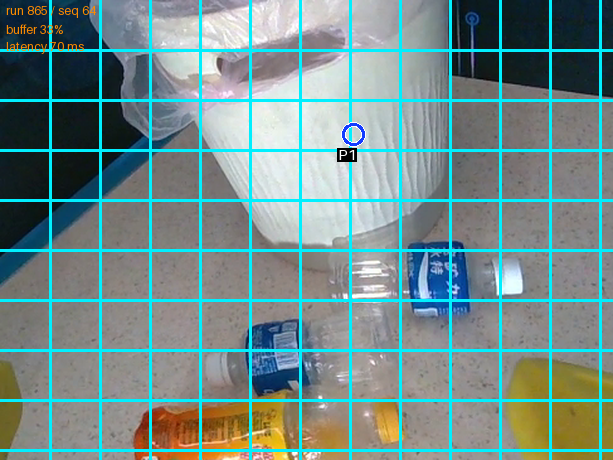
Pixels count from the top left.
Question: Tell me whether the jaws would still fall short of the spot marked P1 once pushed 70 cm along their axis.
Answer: No.

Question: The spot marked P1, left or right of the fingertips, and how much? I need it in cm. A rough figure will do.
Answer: 7 cm to the right.

